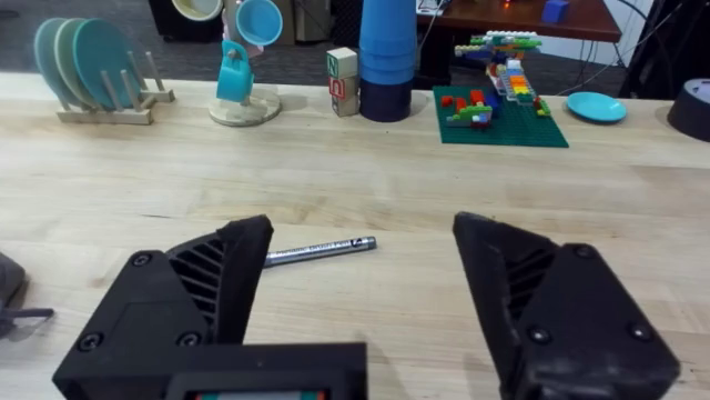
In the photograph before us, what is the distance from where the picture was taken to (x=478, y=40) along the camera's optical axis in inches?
21.24

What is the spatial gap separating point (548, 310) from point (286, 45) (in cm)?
334.0

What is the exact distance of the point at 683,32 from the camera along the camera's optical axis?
1.604m

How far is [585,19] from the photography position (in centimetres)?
122.2

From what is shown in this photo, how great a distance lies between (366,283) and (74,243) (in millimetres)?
280

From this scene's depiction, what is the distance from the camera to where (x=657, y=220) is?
41.2 cm

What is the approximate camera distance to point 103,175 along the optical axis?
1.526 feet

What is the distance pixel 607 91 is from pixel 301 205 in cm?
265.9

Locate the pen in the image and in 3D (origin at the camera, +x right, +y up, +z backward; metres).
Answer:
[320, 250], at (-0.036, -0.051, -0.369)

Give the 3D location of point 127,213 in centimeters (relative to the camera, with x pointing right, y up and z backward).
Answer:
(-23.8, -2.1, -41.6)

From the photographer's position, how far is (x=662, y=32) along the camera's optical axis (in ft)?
5.670

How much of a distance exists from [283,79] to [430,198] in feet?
8.079

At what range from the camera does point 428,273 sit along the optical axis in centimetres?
35.8

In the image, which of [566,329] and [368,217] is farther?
[368,217]

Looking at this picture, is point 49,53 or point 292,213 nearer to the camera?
point 292,213

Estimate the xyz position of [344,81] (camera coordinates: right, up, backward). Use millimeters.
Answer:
(-19, 147, -534)

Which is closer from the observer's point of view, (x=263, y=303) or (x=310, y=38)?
(x=263, y=303)

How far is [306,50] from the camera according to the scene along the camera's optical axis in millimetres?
3093
